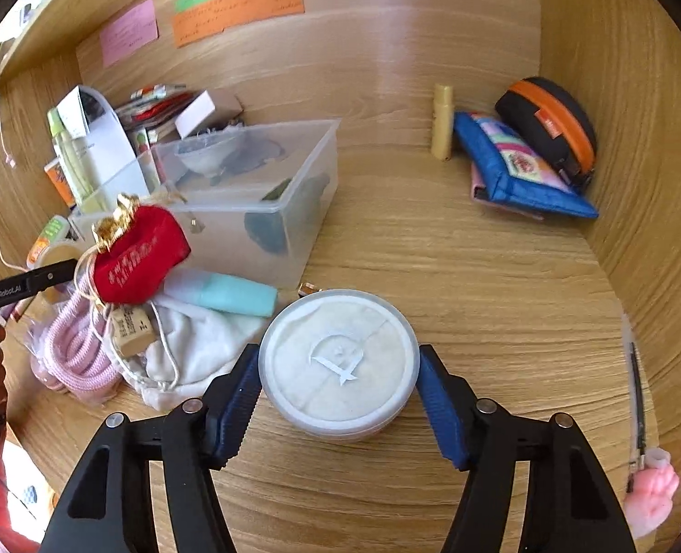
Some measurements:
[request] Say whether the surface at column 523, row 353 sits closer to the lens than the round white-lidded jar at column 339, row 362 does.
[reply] no
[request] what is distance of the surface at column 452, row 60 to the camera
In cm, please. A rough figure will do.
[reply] Somewhere near 27cm.
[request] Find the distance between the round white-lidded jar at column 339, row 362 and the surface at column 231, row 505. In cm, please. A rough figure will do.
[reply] About 10cm.
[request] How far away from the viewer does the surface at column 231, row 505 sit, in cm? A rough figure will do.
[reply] Close to 10cm.
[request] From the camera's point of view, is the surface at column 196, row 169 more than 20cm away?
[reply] yes
